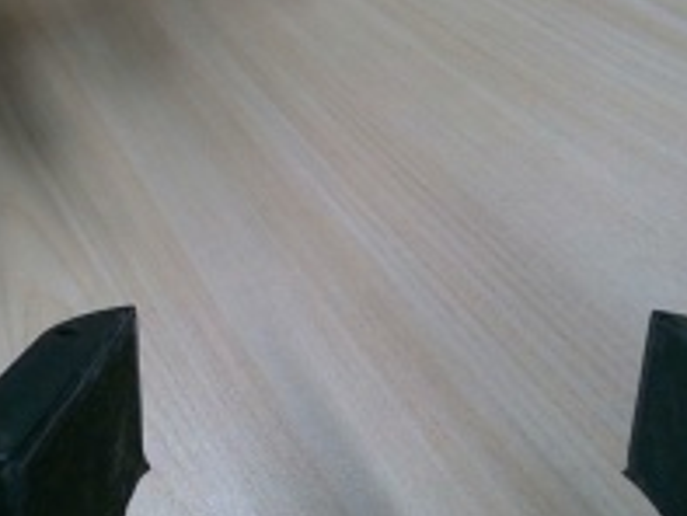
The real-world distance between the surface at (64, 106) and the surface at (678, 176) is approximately 17.8cm.
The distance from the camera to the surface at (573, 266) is 14.7cm.
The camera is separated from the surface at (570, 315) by 14.0cm.
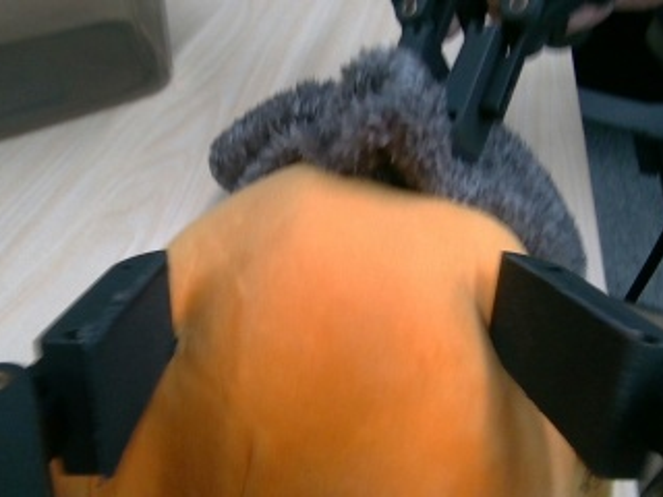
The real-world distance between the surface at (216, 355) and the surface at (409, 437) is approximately 3.9cm.
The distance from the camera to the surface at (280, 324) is 8.5cm.
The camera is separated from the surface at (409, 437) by 8.1cm.
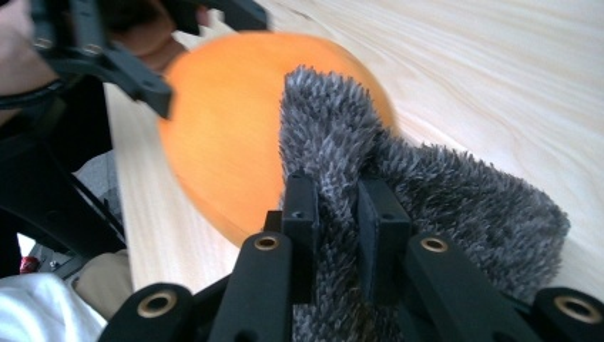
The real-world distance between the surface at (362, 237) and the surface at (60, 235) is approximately 52.9cm.
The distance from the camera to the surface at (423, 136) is 20.8cm.
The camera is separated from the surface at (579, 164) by 16.4cm.
